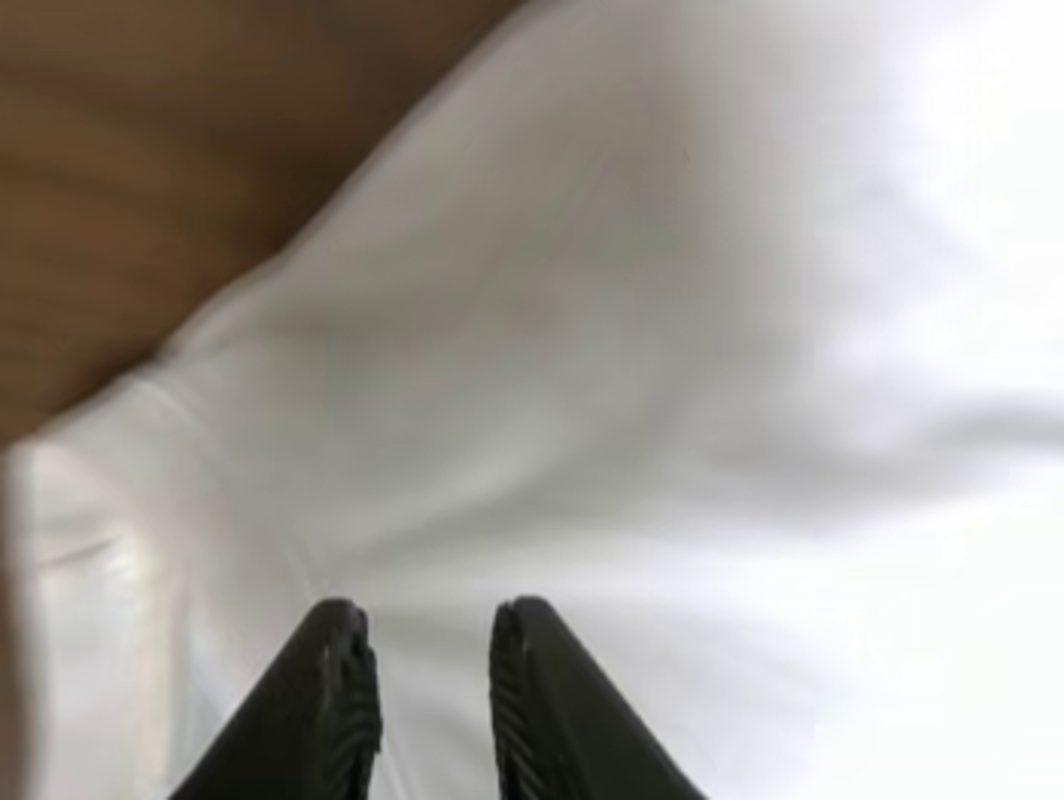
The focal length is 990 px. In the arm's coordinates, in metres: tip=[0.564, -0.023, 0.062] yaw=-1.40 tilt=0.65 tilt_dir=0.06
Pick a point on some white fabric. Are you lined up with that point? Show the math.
White fabric: pixel (822, 339)
Going straight down, the gripper lands at: (390, 582)
Gap right in the image ≈ 0.075 m
Gap up in the image ≈ 0.042 m
Image right, in the arm's axes = (cos(yaw), sin(yaw)) = (cos(-1.40), sin(-1.40)) = (0.170, -0.985)
Image up, in the arm's axes = (-sin(yaw), cos(yaw)) = (0.985, 0.170)
Move = gap right * image right + gap up * image up = 0.075 * (0.170, -0.985) + 0.042 * (0.985, 0.170) = (0.054, -0.067) m
New position = tip + move = (0.564, -0.023) + (0.054, -0.067) = (0.618, -0.090) m
Distance to move = sqrt(0.054^2 + (-0.067)^2) = 0.086 m
Lined up (within 0.02 m)? 0.086 >= 0.02, so no
